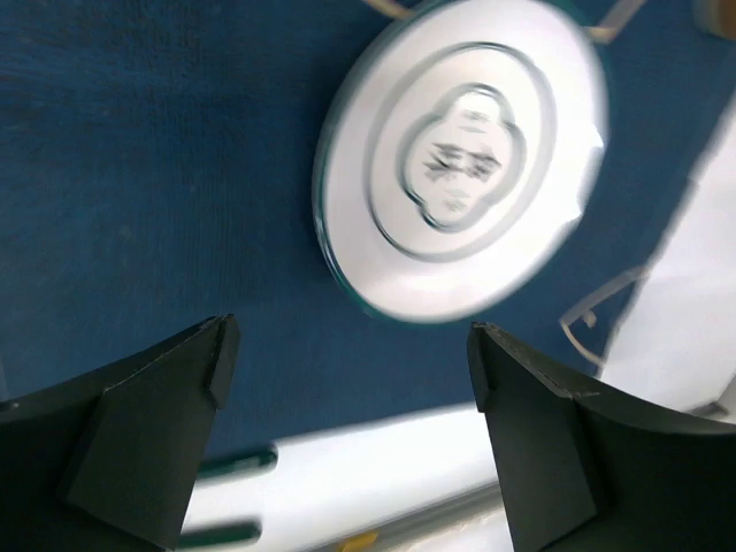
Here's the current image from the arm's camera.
Depth-wise, which is further back, the point at (x=524, y=401) or the point at (x=193, y=147)?
Answer: The point at (x=193, y=147)
Could you check which is nearer to the camera, the point at (x=395, y=188) or the point at (x=323, y=400)?
Answer: The point at (x=395, y=188)
how far away is the point at (x=395, y=188) from the point at (x=493, y=33)
Round it.
Answer: About 9 centimetres
What's the camera's distance to the point at (x=137, y=438)? Round it.
Answer: About 9 centimetres
Camera-to-point at (x=493, y=33) range? Round it.
Answer: About 21 centimetres
How far does the point at (x=435, y=59) lie from the point of view of this shot? Round it.
Answer: About 21 centimetres
Give an estimate of the distance between the point at (x=435, y=59) and the point at (x=137, y=438). Round it.
Answer: About 19 centimetres
Please compute the straight-line distance between the point at (x=193, y=147) and the point at (x=323, y=400). Round it.
Answer: About 17 centimetres
